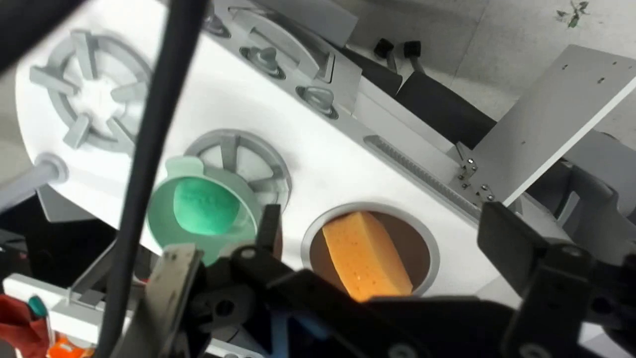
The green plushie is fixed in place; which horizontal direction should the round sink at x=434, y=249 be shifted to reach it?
left
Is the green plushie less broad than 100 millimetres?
yep
